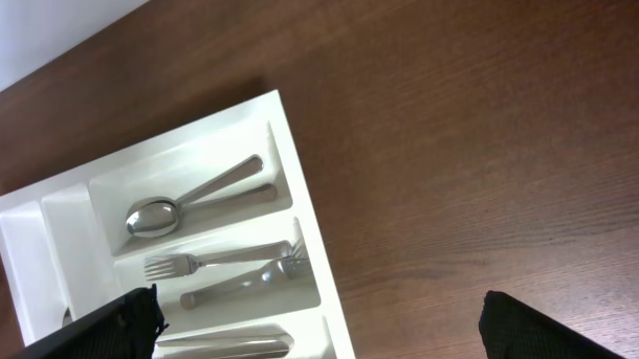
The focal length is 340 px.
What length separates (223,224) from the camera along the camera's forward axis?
1.217ft

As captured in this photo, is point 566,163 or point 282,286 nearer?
point 566,163

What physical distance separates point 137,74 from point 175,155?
13.7 centimetres

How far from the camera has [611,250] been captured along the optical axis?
312 mm

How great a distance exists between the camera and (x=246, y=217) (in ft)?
1.218

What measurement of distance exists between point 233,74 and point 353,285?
28.0 cm

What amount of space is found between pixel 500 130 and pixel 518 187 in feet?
0.193

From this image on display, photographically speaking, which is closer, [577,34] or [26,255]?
[577,34]

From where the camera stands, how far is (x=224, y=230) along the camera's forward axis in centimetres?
36.8

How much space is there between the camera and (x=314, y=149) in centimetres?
38.0

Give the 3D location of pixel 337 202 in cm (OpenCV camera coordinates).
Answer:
(2.0, 2.6, 37.6)

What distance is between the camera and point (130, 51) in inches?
17.24

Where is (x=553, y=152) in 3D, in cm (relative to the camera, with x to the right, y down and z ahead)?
(22.2, -2.6, 32.1)

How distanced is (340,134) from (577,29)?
9.43 inches

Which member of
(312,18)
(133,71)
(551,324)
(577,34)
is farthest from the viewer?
(133,71)

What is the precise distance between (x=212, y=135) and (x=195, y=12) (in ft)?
0.561

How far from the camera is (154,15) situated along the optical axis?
1.399 feet

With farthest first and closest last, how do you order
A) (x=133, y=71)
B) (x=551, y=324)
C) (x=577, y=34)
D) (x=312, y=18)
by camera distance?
(x=133, y=71) → (x=312, y=18) → (x=577, y=34) → (x=551, y=324)

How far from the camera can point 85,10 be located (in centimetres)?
41.0

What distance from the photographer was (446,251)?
34.9 cm

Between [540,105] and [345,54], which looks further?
[345,54]

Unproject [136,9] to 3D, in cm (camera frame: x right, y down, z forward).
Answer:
(-23.5, -21.8, 43.3)

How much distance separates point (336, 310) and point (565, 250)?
225 millimetres
